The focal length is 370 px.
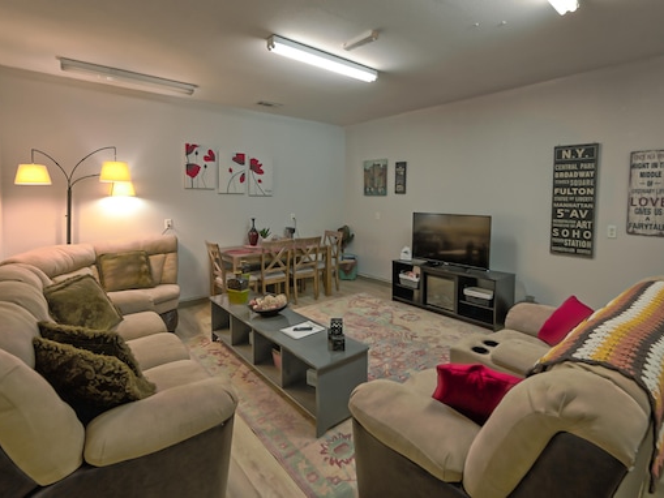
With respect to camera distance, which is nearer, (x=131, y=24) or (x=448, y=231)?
(x=131, y=24)

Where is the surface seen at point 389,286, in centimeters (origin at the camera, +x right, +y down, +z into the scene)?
(89, 58, 577)

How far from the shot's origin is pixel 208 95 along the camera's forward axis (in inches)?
172

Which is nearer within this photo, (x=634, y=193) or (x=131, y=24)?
(x=131, y=24)

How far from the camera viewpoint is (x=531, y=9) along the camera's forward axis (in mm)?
2379

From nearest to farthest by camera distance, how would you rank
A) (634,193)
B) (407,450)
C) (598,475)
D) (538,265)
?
1. (598,475)
2. (407,450)
3. (634,193)
4. (538,265)

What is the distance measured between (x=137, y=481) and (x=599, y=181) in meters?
4.24

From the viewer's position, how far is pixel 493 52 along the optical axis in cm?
308

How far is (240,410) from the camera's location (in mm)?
2498

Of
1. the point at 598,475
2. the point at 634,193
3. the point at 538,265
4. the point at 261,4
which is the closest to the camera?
the point at 598,475

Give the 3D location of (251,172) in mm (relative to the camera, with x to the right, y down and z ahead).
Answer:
(-1159, -1091, 5275)

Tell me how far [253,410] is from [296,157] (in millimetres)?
4169

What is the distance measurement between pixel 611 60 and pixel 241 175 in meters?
4.21

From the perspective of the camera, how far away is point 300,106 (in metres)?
4.89

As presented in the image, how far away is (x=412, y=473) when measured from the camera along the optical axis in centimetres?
128

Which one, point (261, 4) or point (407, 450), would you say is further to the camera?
point (261, 4)

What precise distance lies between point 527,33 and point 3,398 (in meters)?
3.52

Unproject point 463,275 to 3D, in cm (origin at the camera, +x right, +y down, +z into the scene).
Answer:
(148, 30, 419)

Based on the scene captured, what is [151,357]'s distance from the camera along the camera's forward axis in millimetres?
2199

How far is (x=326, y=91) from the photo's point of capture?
4.20 meters

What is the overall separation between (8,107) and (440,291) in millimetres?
4932

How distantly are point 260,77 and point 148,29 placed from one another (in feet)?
4.04

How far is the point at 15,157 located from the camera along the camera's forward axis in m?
3.62
